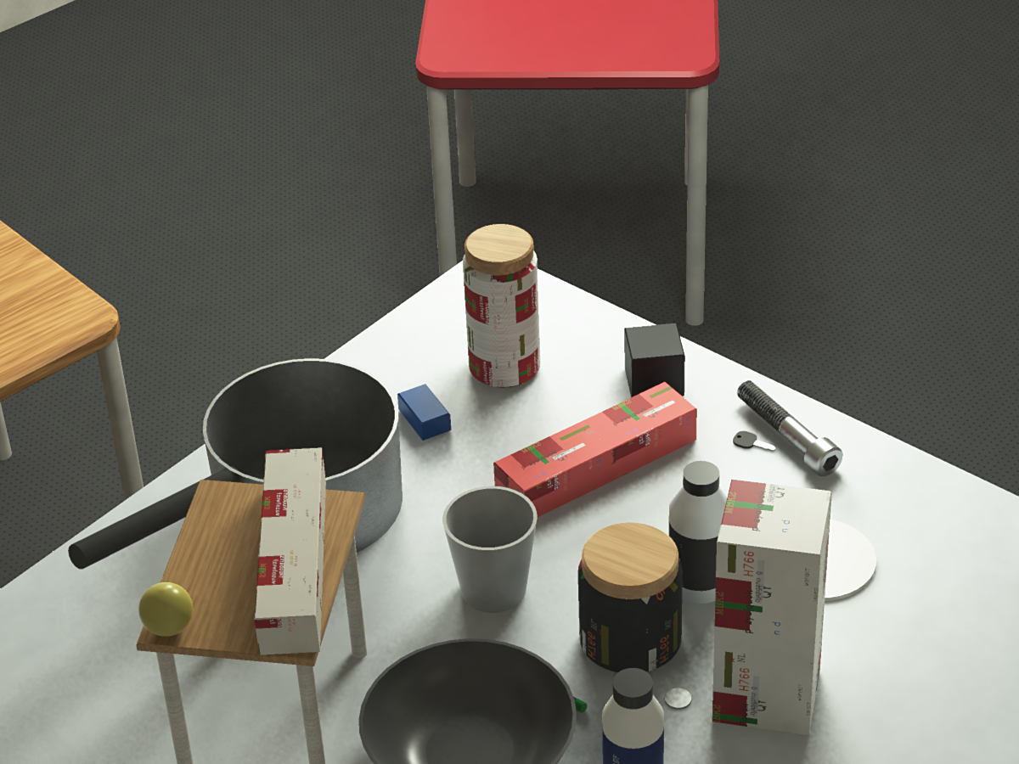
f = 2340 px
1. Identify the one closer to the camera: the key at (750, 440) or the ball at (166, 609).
The ball.
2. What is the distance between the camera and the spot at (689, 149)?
Roughly 11.3 ft.
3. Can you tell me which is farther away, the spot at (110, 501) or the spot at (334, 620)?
The spot at (110, 501).
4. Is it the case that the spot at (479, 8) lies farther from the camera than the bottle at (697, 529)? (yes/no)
Yes.
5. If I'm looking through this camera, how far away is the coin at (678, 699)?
Roughly 6.2 ft.
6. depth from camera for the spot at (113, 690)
Roughly 6.3 ft.
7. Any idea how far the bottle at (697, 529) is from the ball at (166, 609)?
Roughly 1.5 ft.
